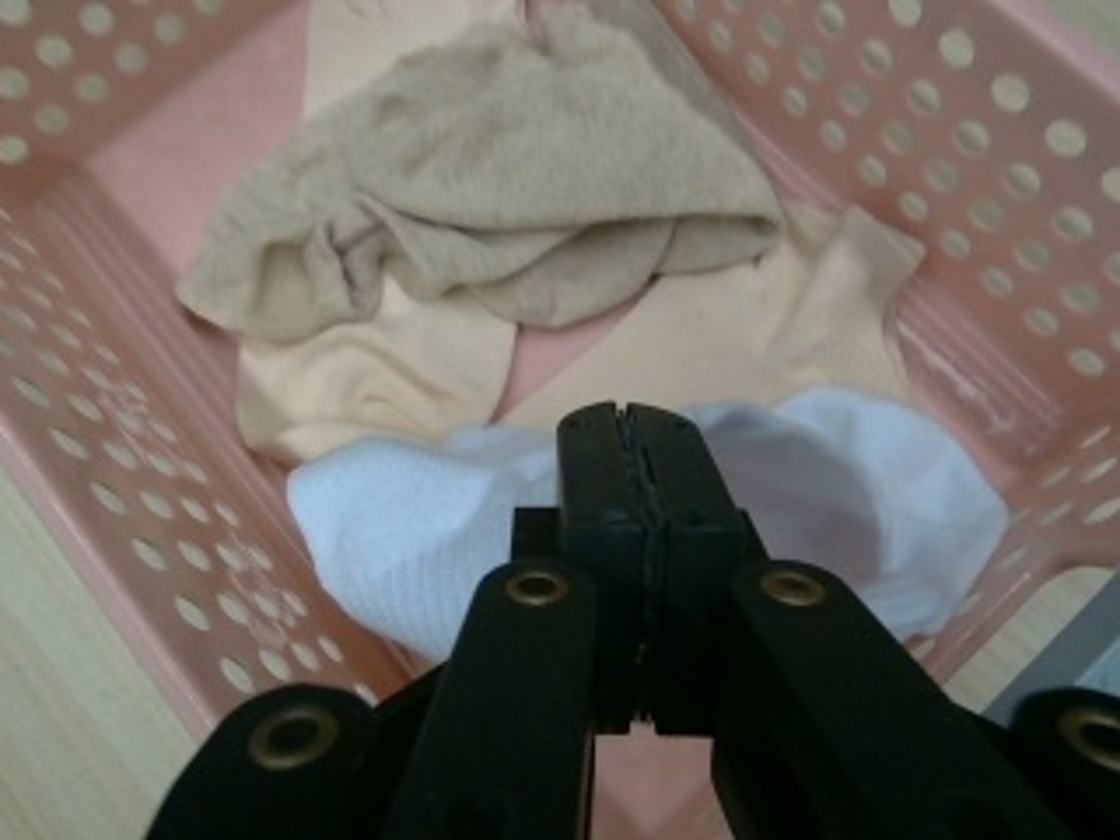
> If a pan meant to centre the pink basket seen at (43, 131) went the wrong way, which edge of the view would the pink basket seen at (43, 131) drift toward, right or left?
left
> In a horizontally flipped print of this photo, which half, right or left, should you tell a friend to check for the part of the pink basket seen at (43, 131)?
right
